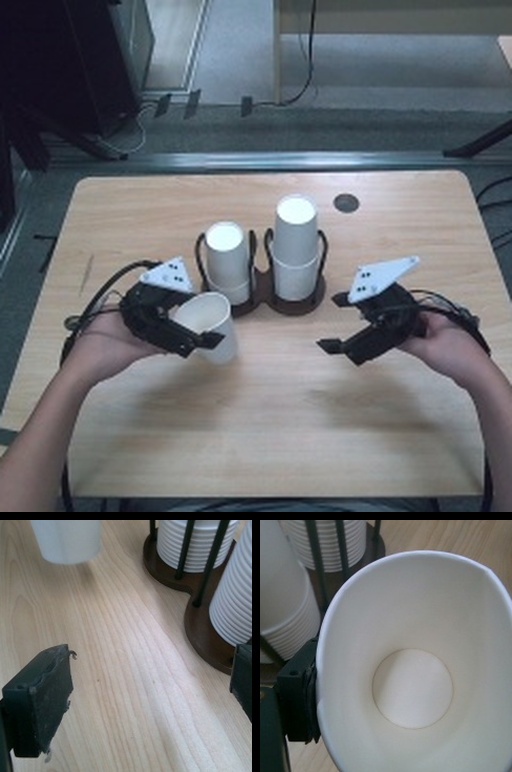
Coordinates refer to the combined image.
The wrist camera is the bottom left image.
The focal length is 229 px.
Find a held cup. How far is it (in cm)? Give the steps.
Position in the image: (65, 538)
Edges: (38, 542), (100, 542)
Apparent span = 100 − 38 = 62 px
Physical span ≈ 5.3 cm
Depth = focal length × physical span ÷ apparent span = 229 × 5.3 ÷ 62 = 19.6 cm
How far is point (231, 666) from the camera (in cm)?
18.6
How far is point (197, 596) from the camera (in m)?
0.205
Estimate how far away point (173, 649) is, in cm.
20.7
